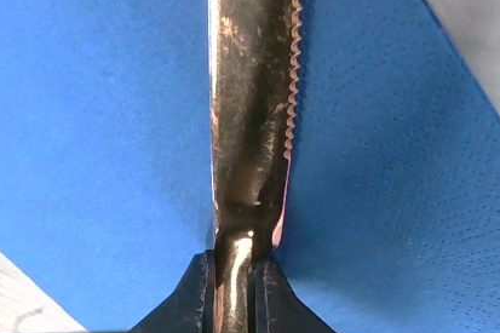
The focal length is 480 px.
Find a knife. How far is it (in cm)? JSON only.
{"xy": [250, 101], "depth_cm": 10.3}
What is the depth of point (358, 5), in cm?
9.1
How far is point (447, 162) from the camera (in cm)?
10.4
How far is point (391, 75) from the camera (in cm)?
9.7
